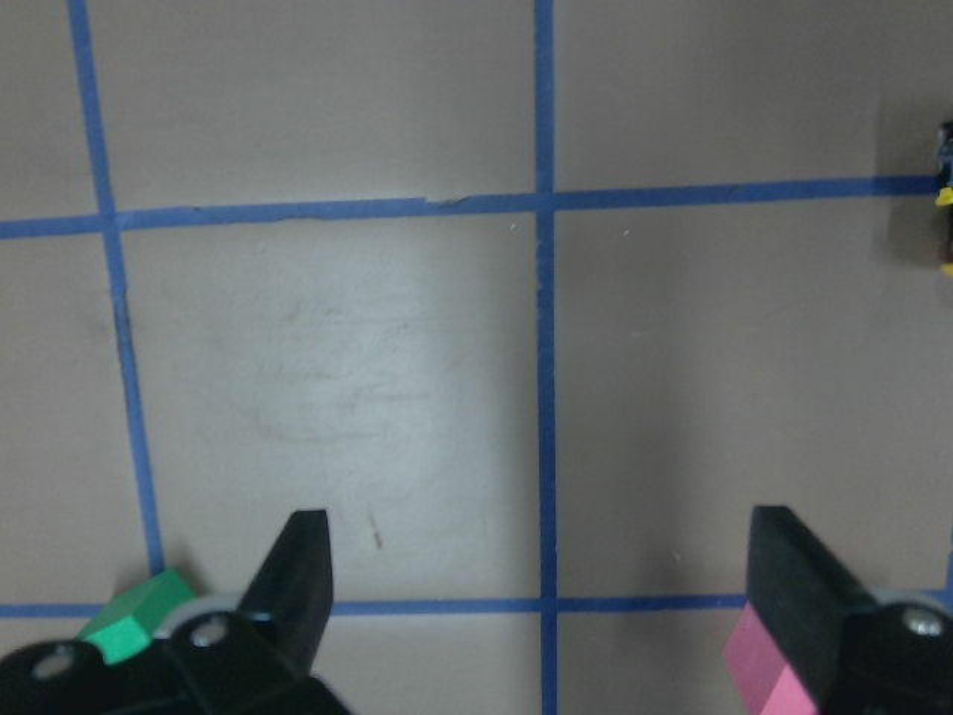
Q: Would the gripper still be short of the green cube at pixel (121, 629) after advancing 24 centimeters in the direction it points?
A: Nope.
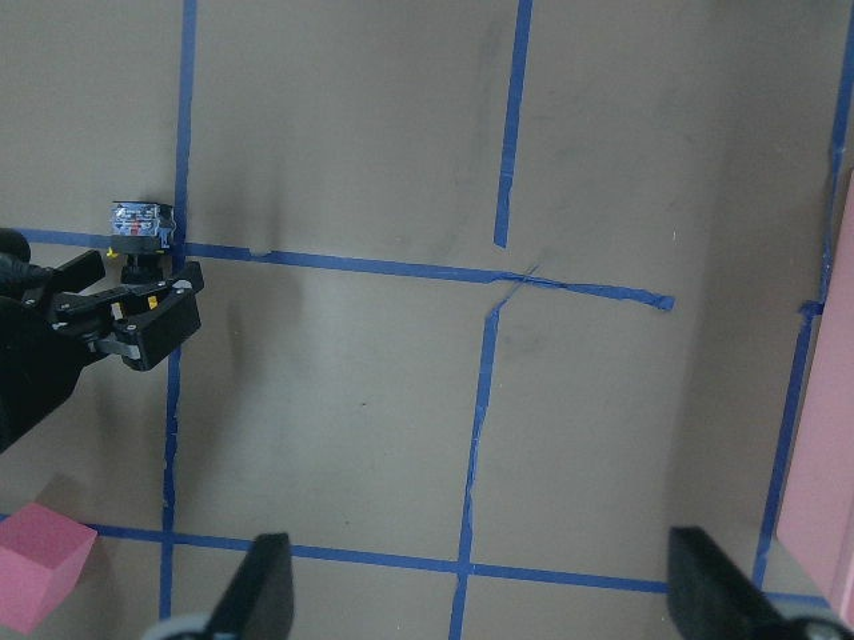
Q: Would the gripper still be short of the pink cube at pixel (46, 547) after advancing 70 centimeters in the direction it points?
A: Nope.
